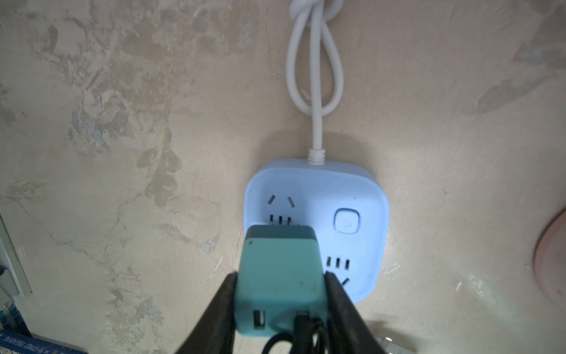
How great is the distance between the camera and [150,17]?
149 millimetres

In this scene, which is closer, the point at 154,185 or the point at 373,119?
the point at 373,119

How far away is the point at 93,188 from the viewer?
8.31 inches

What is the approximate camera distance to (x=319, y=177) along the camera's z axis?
126 millimetres

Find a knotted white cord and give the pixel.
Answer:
(316,92)

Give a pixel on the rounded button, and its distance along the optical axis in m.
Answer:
(346,221), 0.127 m

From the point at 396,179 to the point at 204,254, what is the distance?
18.9cm

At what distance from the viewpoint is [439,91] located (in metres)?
0.13

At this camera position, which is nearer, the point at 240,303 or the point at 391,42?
the point at 240,303

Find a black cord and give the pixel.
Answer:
(302, 332)

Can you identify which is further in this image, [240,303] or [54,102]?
[54,102]

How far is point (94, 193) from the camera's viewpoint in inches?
8.38

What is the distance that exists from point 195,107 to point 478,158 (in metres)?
0.21

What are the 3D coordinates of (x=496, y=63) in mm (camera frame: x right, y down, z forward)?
(127, -61, 116)

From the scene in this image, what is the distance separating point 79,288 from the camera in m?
0.27

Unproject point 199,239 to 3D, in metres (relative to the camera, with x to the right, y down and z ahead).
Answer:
(-0.081, 0.060, 0.201)

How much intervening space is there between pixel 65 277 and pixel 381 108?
417 mm

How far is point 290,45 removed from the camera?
130mm

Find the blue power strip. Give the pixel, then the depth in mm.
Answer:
(364, 189), 122 mm

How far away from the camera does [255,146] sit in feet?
0.53

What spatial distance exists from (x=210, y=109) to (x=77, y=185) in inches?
7.16

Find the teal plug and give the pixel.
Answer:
(278, 260)
